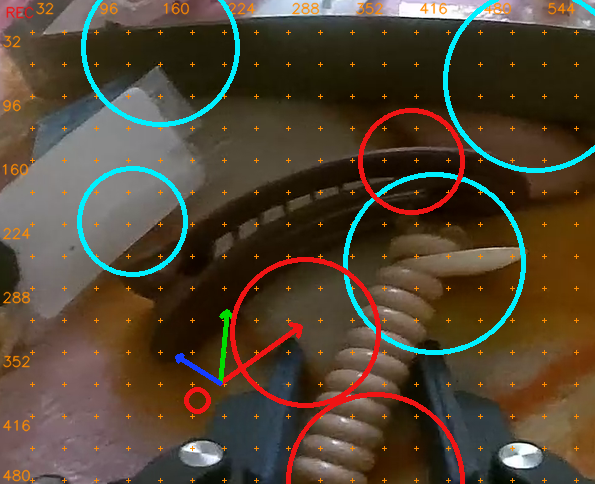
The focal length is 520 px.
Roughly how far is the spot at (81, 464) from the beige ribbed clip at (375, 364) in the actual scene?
8.4 centimeters
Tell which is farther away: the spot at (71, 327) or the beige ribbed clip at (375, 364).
The spot at (71, 327)
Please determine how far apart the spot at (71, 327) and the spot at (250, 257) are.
6.6 centimeters
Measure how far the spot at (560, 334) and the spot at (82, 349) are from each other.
13.1 centimeters
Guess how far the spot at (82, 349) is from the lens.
14.1 centimeters
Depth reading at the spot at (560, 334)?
11.5 centimeters
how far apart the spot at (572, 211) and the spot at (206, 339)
10.8 centimeters
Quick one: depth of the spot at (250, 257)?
12.5 centimeters
